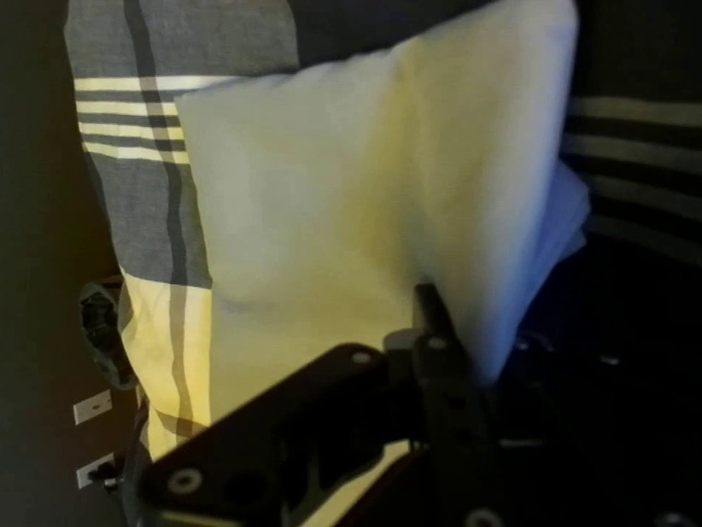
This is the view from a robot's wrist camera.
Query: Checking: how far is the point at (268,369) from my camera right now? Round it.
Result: 22 cm.
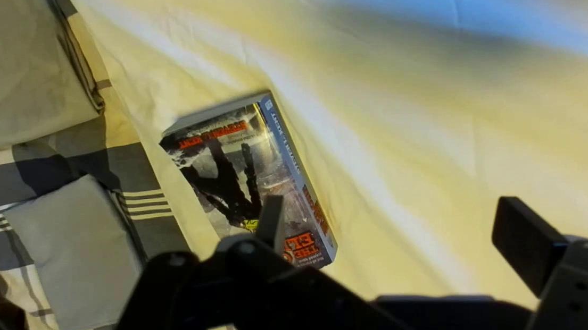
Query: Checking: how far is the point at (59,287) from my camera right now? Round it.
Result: 59 cm.
